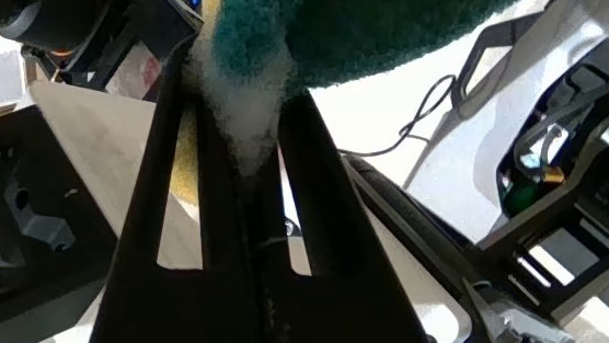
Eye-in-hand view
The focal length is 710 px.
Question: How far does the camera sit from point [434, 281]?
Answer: Around 461 mm.

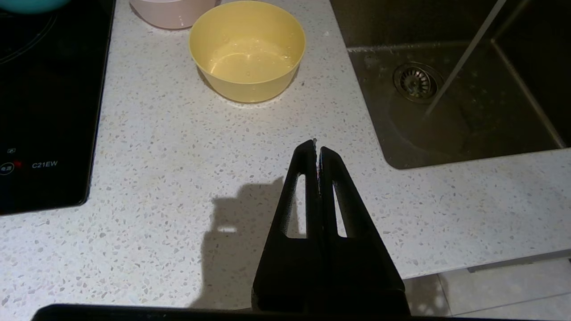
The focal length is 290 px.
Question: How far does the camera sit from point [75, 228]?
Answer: Around 266 mm.

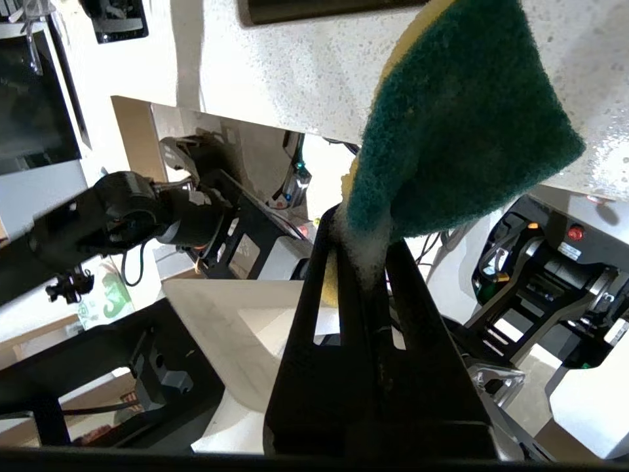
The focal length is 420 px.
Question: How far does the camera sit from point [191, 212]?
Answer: Around 605 mm.

